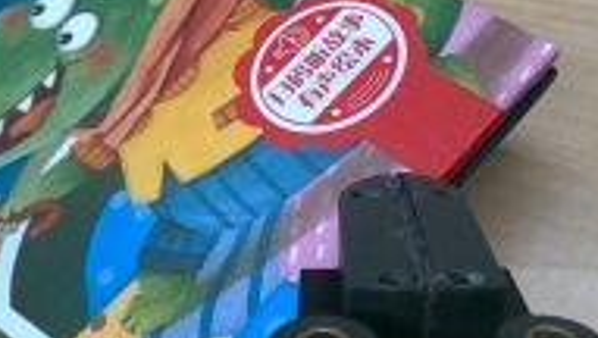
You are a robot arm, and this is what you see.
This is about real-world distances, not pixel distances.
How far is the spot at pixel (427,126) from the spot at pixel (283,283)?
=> about 3.4 centimetres
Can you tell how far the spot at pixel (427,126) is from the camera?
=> about 10.9 centimetres
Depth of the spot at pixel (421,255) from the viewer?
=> about 8.0 centimetres
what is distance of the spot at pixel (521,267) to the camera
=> about 12.7 centimetres
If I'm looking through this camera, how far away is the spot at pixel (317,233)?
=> about 10.2 centimetres
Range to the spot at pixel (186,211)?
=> about 11.5 centimetres
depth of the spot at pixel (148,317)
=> about 10.2 centimetres
